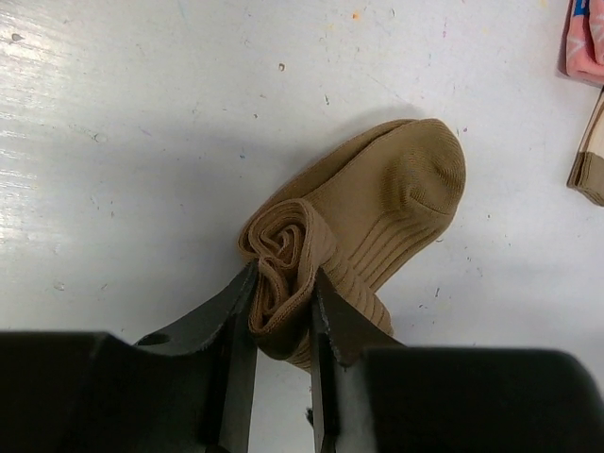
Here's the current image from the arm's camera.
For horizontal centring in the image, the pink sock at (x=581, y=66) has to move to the left.
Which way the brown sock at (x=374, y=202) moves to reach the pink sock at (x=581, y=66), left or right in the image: right.
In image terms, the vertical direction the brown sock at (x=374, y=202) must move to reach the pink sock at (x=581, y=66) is up.
